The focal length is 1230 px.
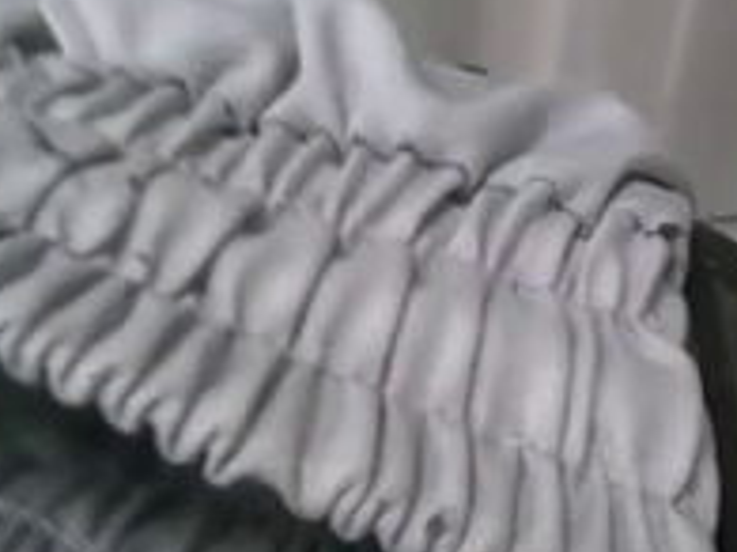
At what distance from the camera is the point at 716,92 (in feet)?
4.01

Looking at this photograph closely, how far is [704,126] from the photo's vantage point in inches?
49.30

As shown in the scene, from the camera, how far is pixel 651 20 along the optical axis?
1.29 m

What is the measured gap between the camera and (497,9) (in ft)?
4.77
